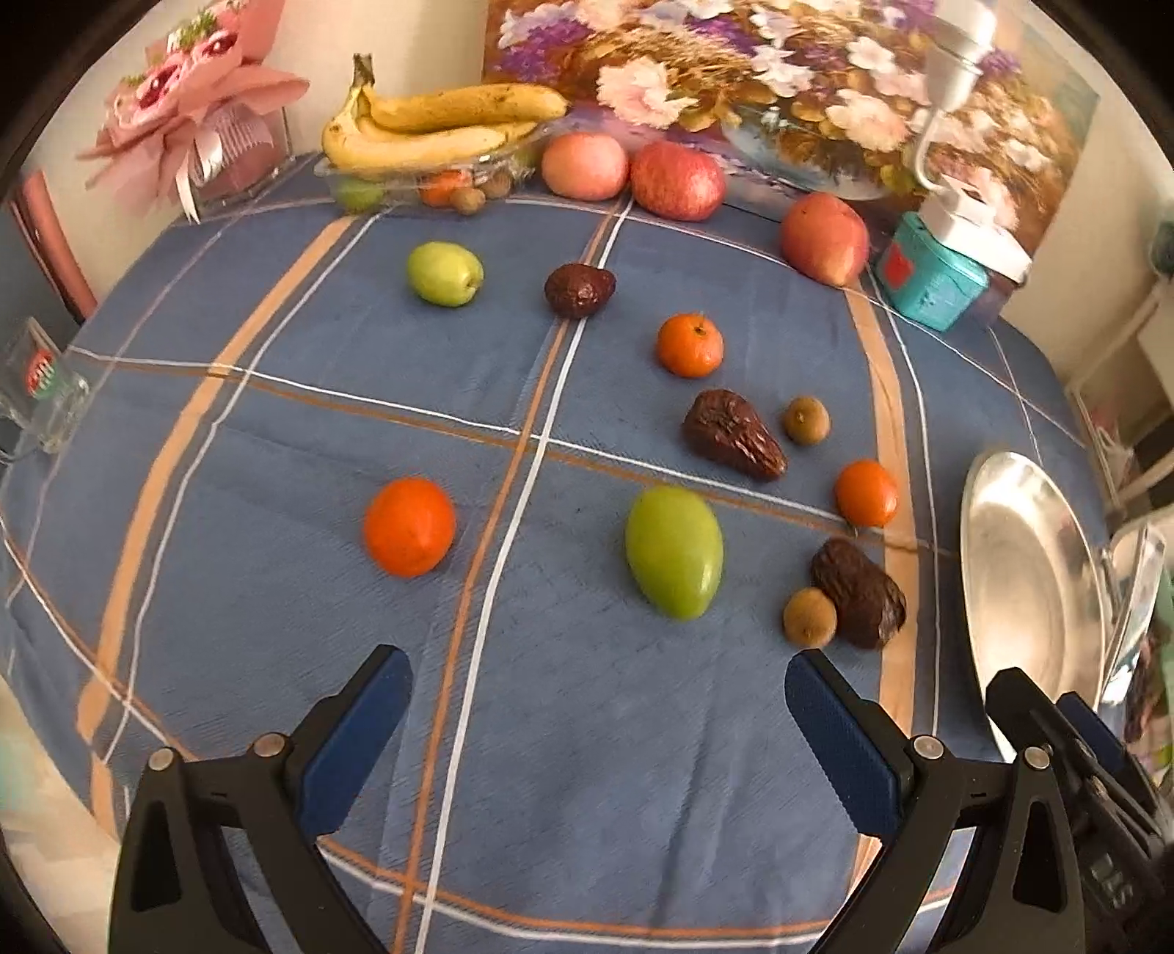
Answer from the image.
To reach the teal box at (931, 282), does the green fruit at (674, 534) need to go left or right, judging by the image?
right
So the gripper opens to 5 cm. Is the green fruit at (674, 534) too wide for it?
No.
Image-space vertical direction needed to move the green fruit at (674, 534) onto the teal box at (931, 282): up or down?
up
Would carrying the green fruit at (674, 534) to the teal box at (931, 282) move it farther from the camera or closer to the camera?
farther
